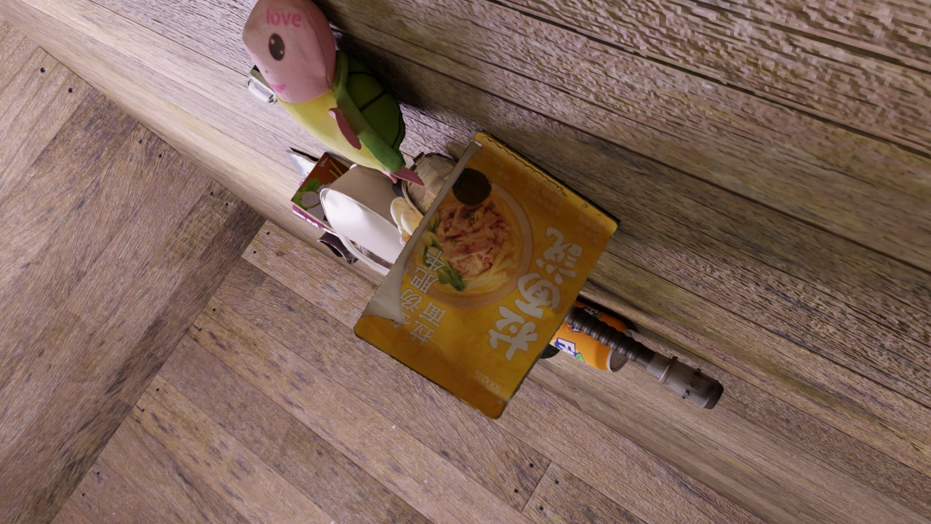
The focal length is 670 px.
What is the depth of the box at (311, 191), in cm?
127.4
